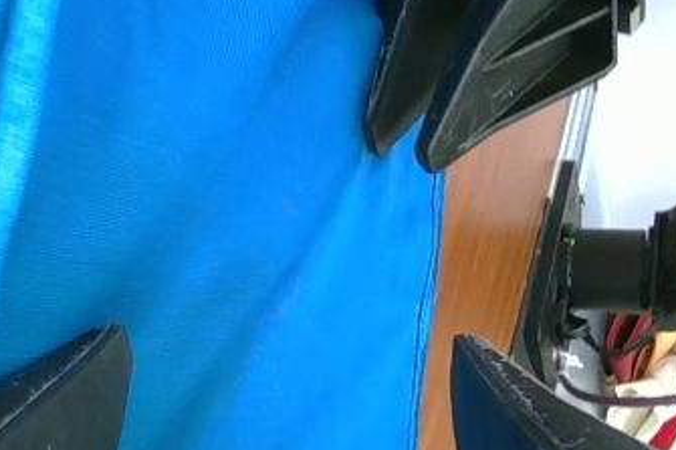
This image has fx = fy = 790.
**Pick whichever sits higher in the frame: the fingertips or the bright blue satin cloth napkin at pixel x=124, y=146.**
the bright blue satin cloth napkin at pixel x=124, y=146

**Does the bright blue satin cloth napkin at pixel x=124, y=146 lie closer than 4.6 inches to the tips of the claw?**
yes

